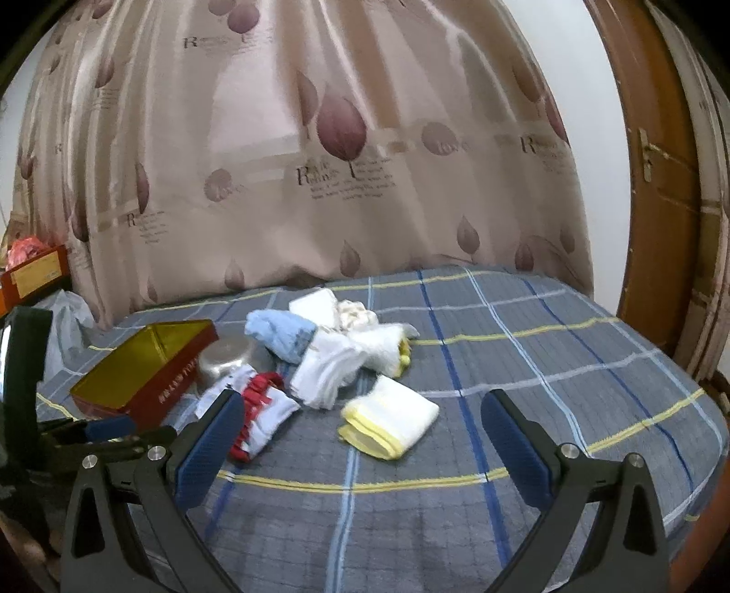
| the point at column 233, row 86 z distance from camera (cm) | 43.4 |
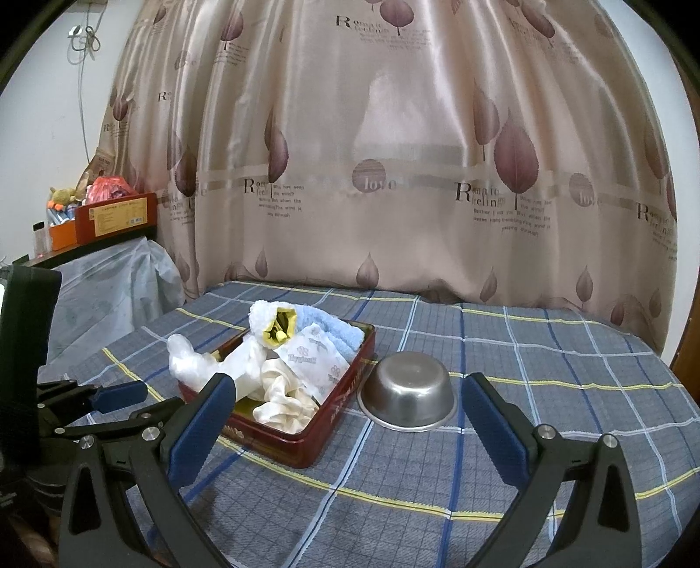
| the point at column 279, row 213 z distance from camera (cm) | 62.5 |
